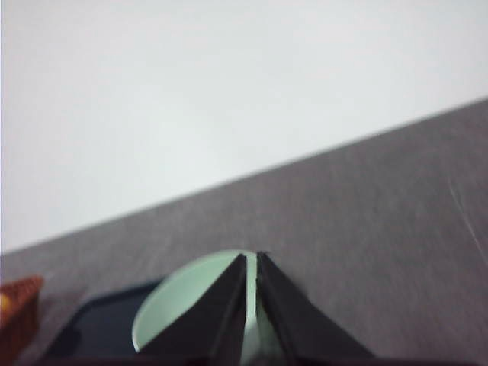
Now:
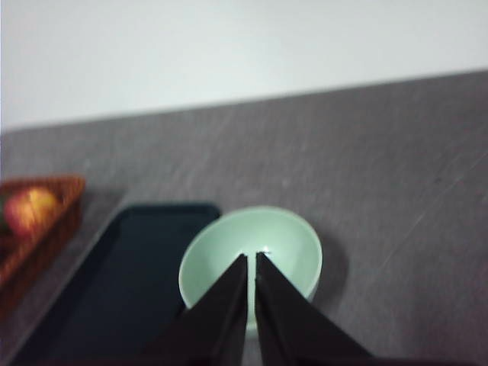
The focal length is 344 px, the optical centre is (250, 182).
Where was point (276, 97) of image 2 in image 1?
[230, 183]
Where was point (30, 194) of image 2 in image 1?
out of view
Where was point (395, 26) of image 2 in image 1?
[315, 106]
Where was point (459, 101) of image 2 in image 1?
[383, 152]
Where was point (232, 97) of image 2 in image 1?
[190, 190]
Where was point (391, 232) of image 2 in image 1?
[342, 259]
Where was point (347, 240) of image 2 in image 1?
[304, 276]
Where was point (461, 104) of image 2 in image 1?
[385, 154]
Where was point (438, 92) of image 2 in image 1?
[364, 150]
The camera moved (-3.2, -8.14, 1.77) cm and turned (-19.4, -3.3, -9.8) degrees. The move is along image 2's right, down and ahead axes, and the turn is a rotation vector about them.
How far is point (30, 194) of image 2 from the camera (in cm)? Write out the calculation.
In image 1: out of view, so can't triangulate
Estimated depth ≈ 46.6 cm
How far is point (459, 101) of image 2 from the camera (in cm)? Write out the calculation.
In image 1: (383, 152)
Lens distortion: small
With the camera's turn undone = (383, 152) rotated by (19.4, 3.3, 9.8) degrees = (433, 53)
Shift in y = 53 − 101 = -48 px
Pixels from centre = 53 − 182 = -129 px
Depth = (focal length × move down − pixels from centre × move ahead) ÷ shift = (344 × (-8.14) − (-129) × 1.77) ÷ (-48) = (-2800.16 − (-228.33)) ÷ (-48) = -2571.83 ÷ (-48) = 53.6 cm
